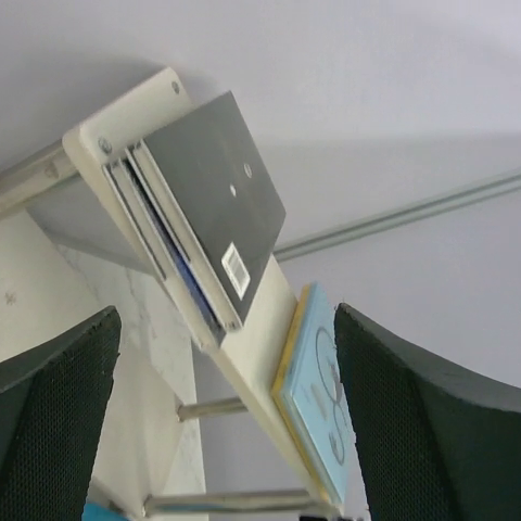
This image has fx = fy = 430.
Find the left/right offset of the cyan book at pixel [307, 388] relative to the tips of the gripper. Measure in cm. No need to be exact. Number only. Use signs: + is left.
-8

how much further forward from the fingertips to the cyan book at pixel [307, 388]
Measure in cm. No need to be exact. Number only.
9

